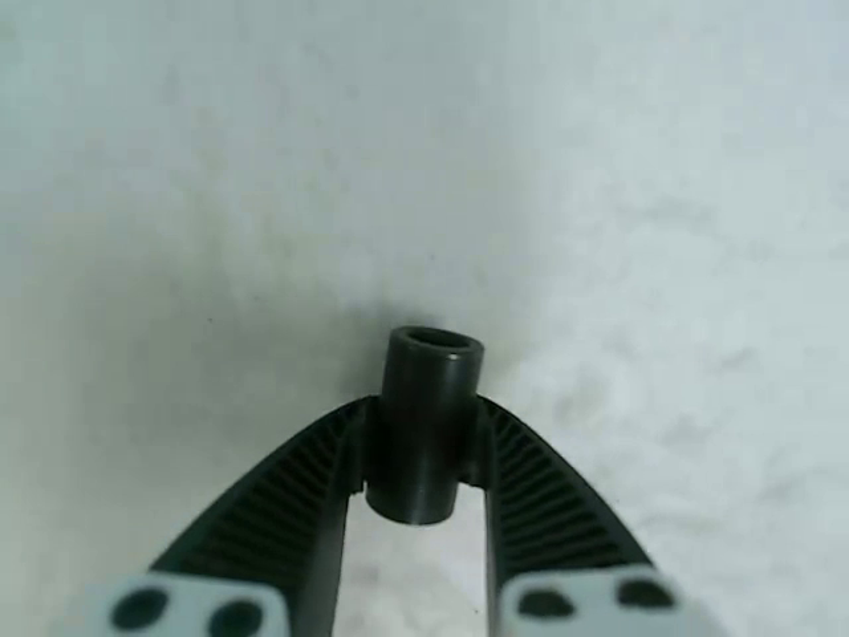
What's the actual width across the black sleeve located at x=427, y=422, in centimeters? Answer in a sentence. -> The black sleeve located at x=427, y=422 is roughly 1.9 cm across.
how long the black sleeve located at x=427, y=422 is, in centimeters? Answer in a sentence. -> The longest measurement of the black sleeve located at x=427, y=422 is around 4.0 cm.
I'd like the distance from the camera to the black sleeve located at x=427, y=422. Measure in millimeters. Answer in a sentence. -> The range from the camera to the black sleeve located at x=427, y=422 is 114 mm.
